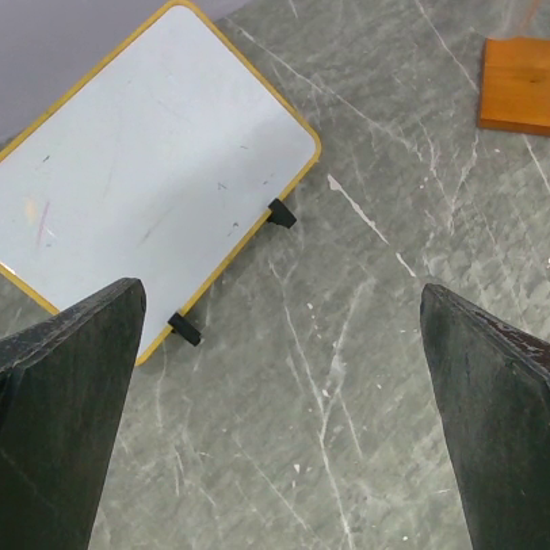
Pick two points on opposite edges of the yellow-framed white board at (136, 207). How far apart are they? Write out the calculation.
Real size ≈ 29.9 cm
Edge pixels: (40, 304), (265, 79)
Size in the image = √((265 − 40)² + (304 − 79)²) = 318 px
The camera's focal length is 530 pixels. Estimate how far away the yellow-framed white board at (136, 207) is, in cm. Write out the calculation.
Depth = focal length × real size ÷ size in the image = 530 × 29.9 ÷ 318 = 49.8 cm
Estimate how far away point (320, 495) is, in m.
0.444
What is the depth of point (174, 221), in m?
0.494
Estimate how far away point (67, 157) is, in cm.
46.3
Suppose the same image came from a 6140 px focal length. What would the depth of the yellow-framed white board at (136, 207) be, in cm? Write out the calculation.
Depth = focal length × real size ÷ size in the image = 6140 × 29.9 ÷ 318 = 577.3 cm
